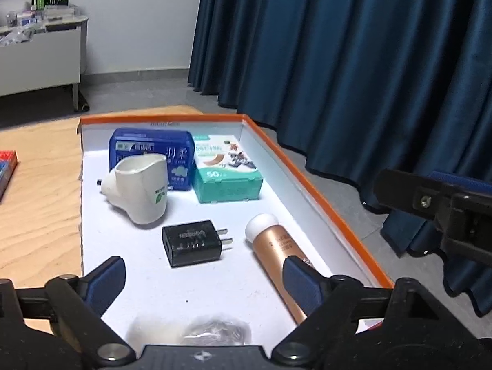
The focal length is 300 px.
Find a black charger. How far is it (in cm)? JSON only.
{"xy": [192, 243], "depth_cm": 24.4}
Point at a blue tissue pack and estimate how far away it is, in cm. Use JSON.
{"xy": [179, 156], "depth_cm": 30.1}
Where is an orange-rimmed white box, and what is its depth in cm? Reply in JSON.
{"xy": [308, 194], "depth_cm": 28.9}
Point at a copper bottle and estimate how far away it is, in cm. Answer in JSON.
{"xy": [271, 243], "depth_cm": 24.2}
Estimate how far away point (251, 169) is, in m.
0.316
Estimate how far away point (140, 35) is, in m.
1.514
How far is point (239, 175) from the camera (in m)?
0.303
